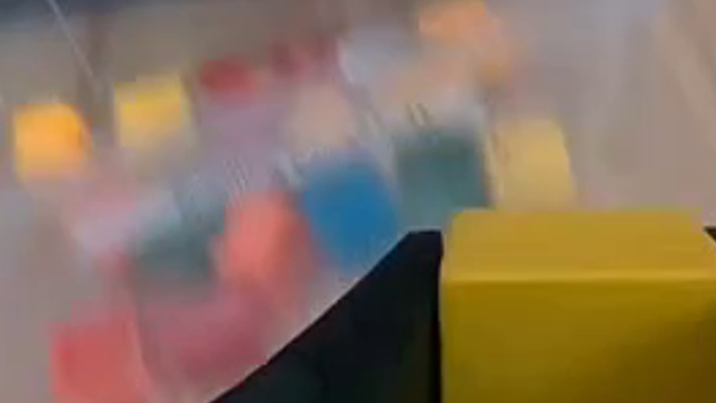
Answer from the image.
the small yellow cube located at (592, 371) z distance from camera (mm) = 90
range to the point at (303, 368) (mm) = 73
depth at the point at (36, 398) (mm) = 353
